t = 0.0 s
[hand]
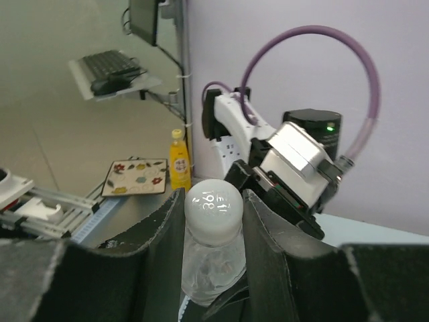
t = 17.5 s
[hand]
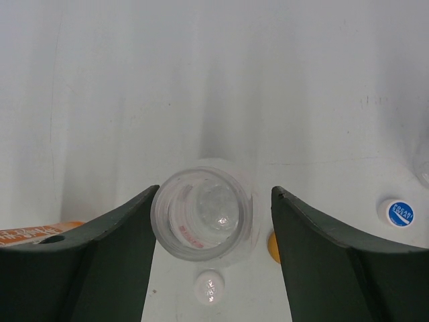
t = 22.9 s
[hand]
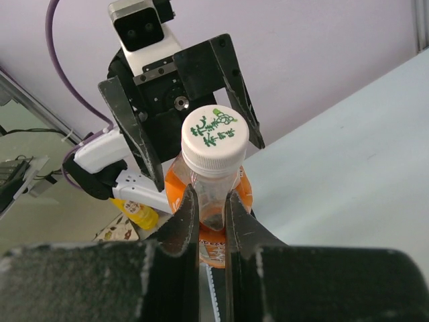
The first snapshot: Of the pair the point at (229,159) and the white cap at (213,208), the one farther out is the point at (229,159).
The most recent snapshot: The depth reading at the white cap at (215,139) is 10.7 cm.
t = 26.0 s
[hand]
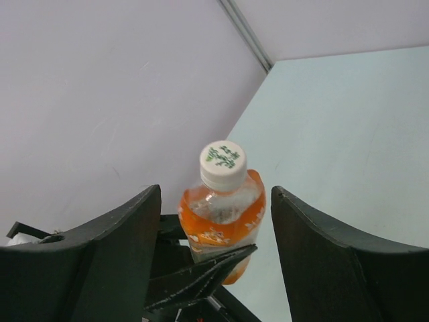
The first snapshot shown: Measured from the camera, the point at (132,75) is 72.9 cm away.
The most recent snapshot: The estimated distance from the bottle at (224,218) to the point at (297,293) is 8.7 cm.
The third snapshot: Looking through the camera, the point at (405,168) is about 54.9 cm away.
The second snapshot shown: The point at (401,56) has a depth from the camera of 31.0 cm.
